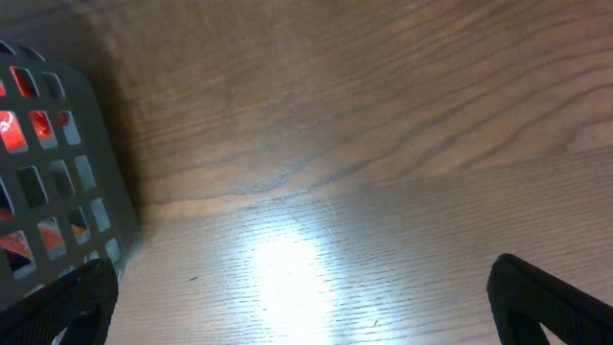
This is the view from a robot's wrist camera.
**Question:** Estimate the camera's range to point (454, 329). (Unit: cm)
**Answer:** ~27.9 cm

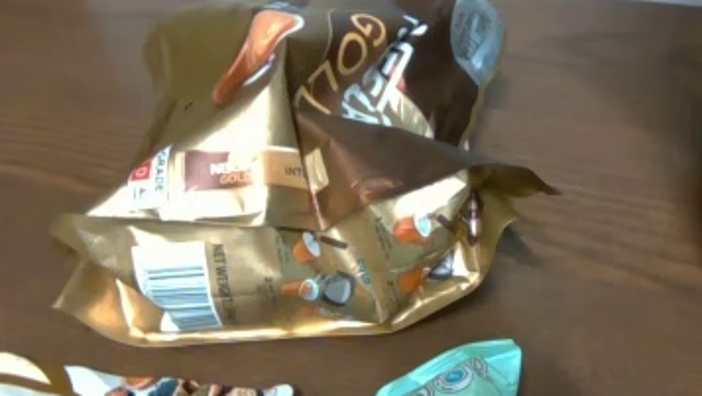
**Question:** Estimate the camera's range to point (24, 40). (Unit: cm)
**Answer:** ~56.3 cm

